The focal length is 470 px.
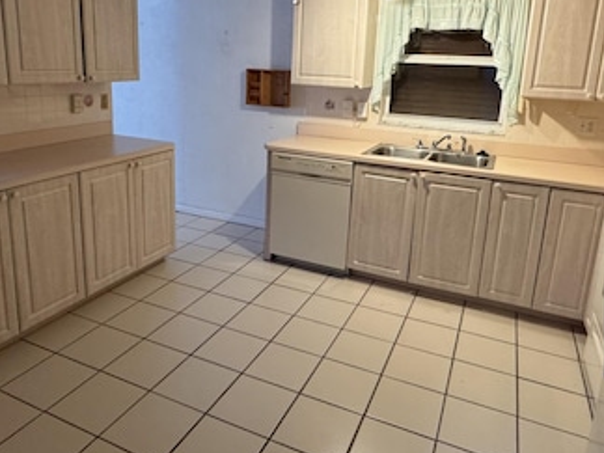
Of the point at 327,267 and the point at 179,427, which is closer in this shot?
the point at 179,427

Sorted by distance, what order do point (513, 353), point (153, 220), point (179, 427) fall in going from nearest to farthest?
point (179, 427), point (513, 353), point (153, 220)

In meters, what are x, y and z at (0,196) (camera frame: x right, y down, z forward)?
(-1.42, -0.15, 2.19)

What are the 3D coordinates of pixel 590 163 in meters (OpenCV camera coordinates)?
(1.86, -0.43, 3.08)

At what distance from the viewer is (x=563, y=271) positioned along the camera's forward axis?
2.81 meters

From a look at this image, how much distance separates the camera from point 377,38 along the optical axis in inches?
132

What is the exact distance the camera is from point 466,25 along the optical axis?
311cm

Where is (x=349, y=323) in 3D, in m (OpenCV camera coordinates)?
(0.27, 0.54, 2.89)

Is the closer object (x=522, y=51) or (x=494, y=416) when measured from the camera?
(x=494, y=416)

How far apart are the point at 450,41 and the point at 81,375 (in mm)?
3065

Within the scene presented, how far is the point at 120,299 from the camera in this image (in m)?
3.01

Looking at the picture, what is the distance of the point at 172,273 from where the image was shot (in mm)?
3401

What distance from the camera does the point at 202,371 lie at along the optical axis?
239 centimetres

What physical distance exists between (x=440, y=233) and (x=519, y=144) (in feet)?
2.88

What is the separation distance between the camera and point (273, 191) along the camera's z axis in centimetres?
344

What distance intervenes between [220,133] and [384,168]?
5.96ft

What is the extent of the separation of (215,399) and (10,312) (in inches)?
44.2

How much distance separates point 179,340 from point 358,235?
1.34m

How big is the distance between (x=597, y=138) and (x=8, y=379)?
3.57 metres

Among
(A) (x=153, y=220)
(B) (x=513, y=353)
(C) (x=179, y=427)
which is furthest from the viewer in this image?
(A) (x=153, y=220)

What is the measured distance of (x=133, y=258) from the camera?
3.14m

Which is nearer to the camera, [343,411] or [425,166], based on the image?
[343,411]

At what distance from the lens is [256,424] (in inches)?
82.6
